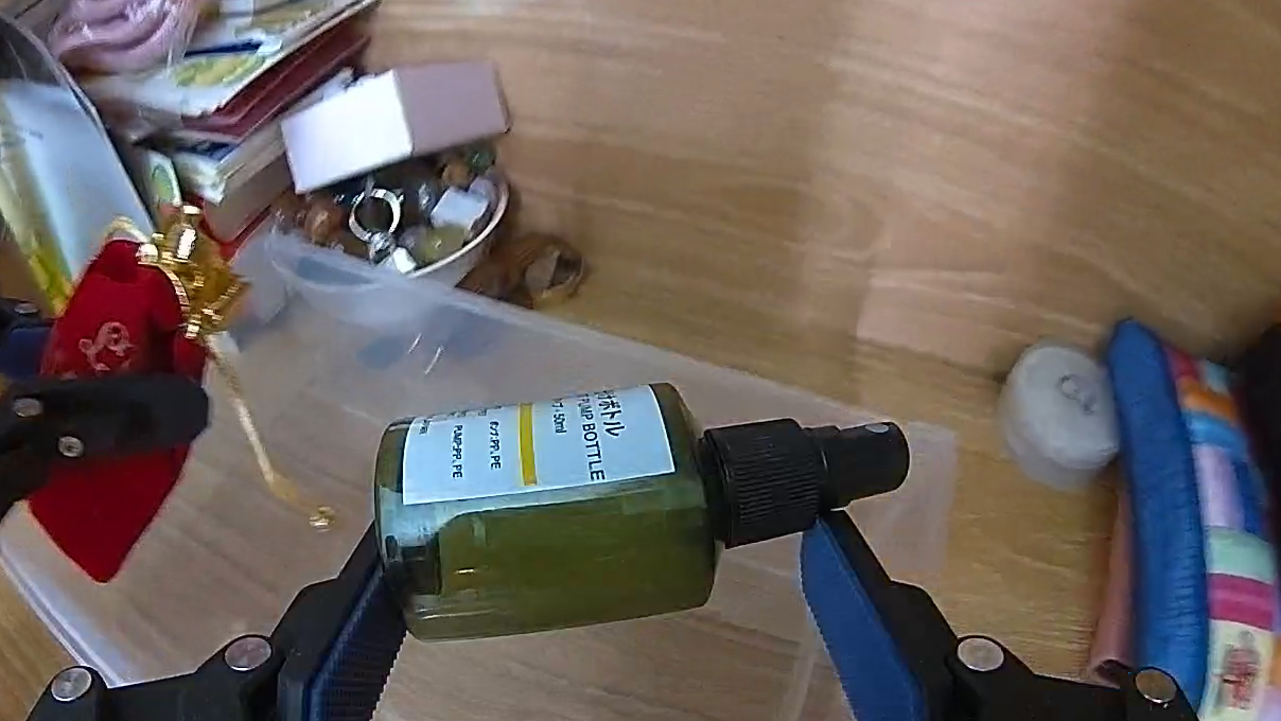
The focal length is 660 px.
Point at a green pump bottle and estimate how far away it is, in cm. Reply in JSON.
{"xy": [586, 508], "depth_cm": 9.4}
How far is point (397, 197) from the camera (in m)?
0.260
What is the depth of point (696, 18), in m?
0.230
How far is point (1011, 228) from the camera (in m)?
0.235
